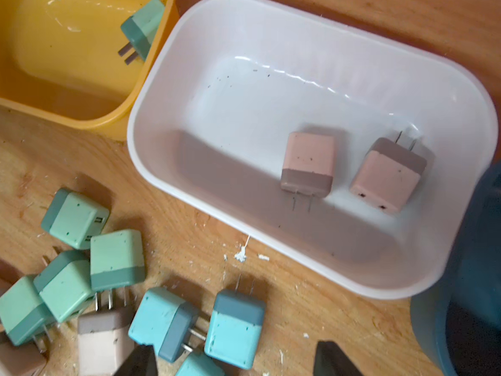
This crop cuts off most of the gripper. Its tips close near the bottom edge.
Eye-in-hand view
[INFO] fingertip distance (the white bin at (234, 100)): 236 mm
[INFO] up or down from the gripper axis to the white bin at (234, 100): up
